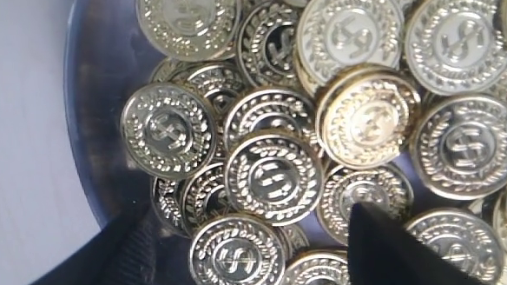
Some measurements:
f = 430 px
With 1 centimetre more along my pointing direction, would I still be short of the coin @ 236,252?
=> yep
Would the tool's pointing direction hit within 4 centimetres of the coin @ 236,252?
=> yep
